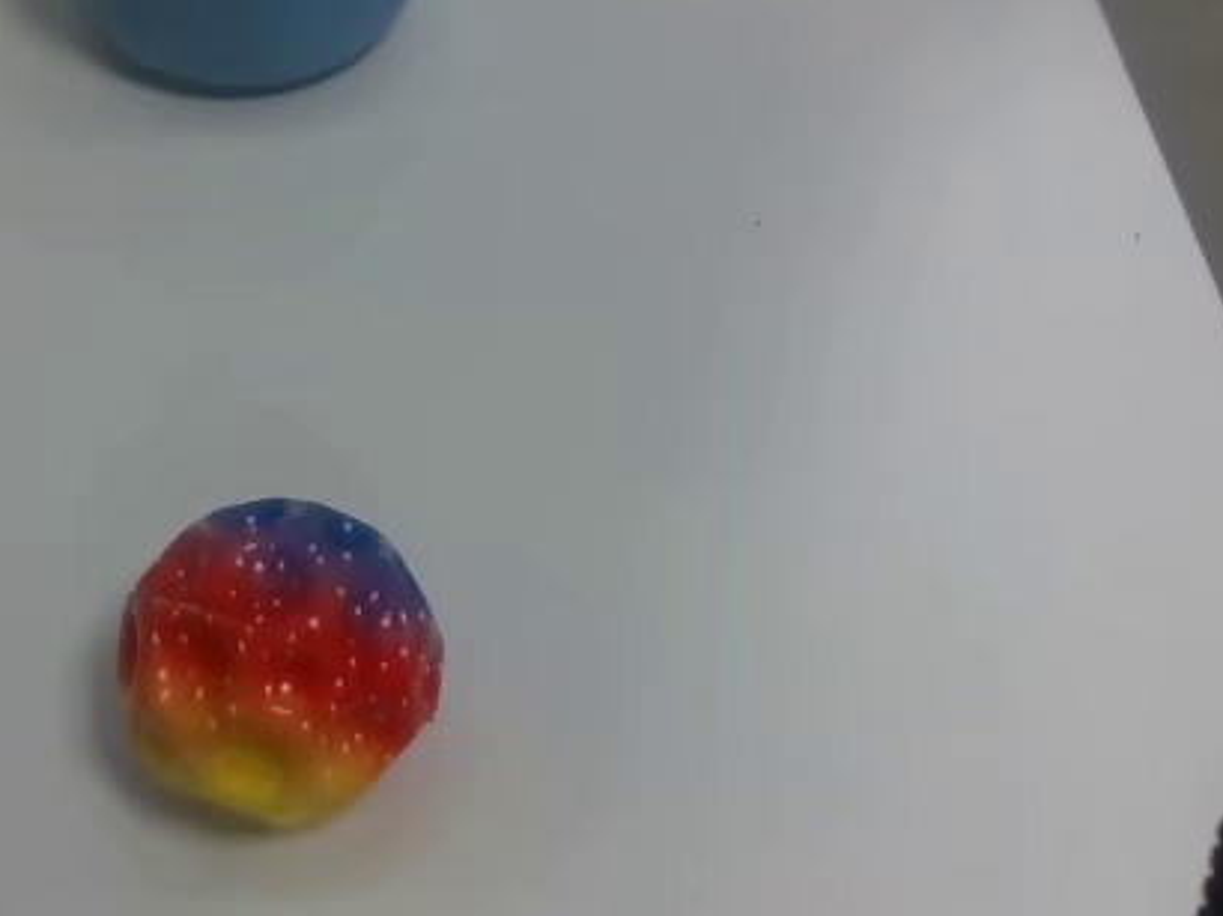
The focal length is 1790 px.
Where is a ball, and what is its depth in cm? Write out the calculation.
Location: (278, 660)
Opposite edges: (158, 778), (390, 546)
Span in pixels = √((390 - 158)² + (778 - 546)²) = 328 px
Real span ≈ 6.8 cm
Distance from the camera = focal length · real span / span in pixels = 1790 · 6.8 / 328 = 37.1 cm
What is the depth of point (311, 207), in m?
0.500
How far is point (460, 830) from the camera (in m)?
0.392
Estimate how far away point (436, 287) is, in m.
0.482
